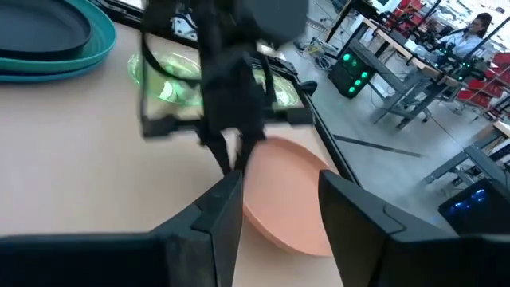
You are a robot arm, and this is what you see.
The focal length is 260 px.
Question: What is the blue plate near 49,78's position relative to the fingertips, in the tool frame? Reply in plain English.
Answer: About 0.273 metres to the left, 0.019 metres up and 0.241 metres forward.

Question: What is the black plate near 45,27's position relative to the fingertips, in the tool frame? Reply in plain English.
Answer: About 0.308 metres to the left, 0.082 metres up and 0.304 metres forward.

